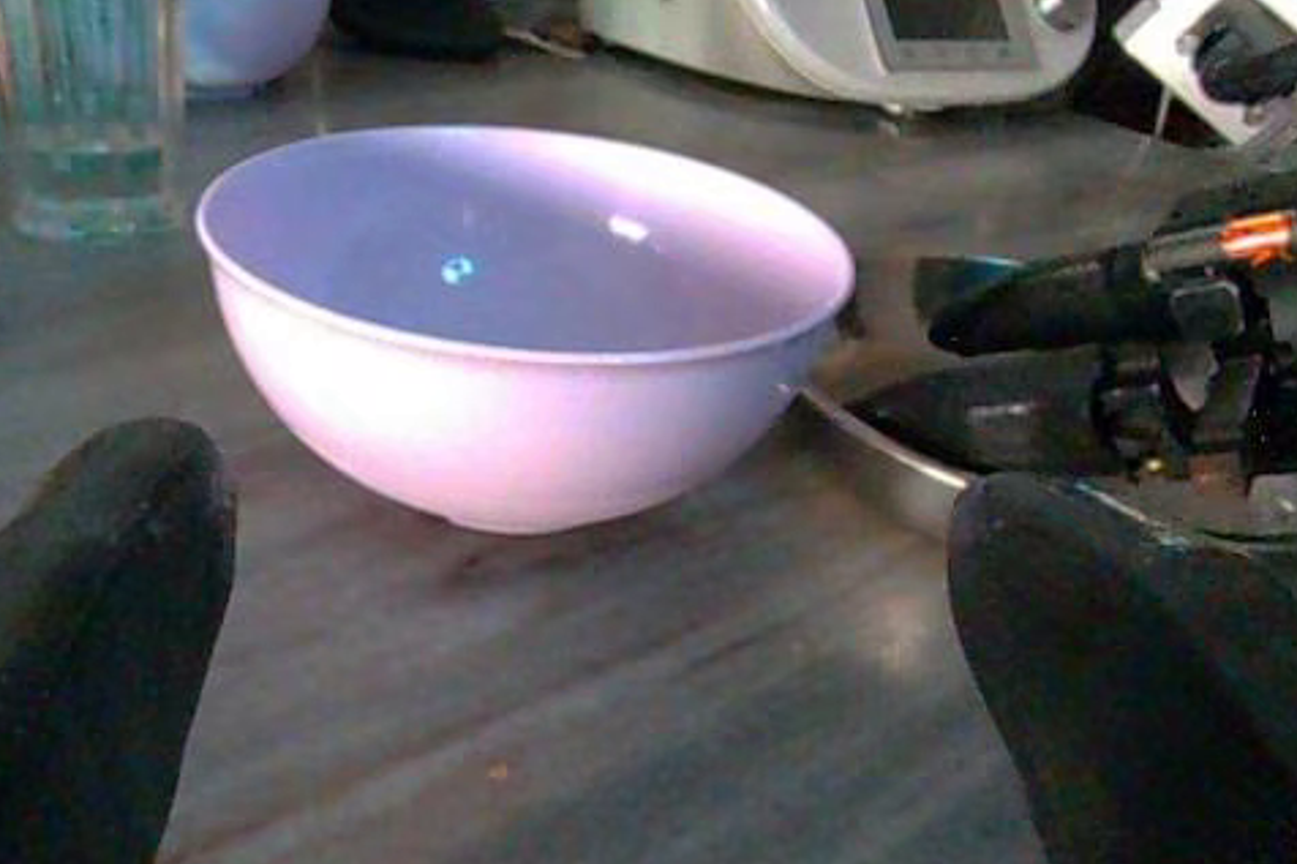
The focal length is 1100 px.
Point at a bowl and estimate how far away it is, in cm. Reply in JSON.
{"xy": [551, 380], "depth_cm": 18.8}
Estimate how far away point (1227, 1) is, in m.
0.223
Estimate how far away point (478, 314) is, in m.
0.295
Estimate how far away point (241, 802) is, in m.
0.170
